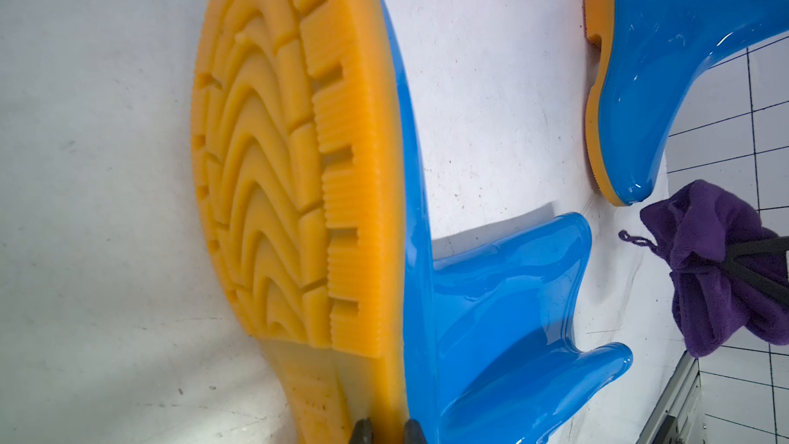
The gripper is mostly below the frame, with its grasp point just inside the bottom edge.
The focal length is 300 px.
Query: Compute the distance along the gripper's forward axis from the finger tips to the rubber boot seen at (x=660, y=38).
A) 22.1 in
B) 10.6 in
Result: B
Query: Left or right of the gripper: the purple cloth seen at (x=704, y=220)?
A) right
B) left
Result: A
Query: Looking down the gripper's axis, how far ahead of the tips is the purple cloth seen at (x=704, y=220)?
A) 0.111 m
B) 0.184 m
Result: B
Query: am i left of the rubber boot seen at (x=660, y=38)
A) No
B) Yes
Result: B
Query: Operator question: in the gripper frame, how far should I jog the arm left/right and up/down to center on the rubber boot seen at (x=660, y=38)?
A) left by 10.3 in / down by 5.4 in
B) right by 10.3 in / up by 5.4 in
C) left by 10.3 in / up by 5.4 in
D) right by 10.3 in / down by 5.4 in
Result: B
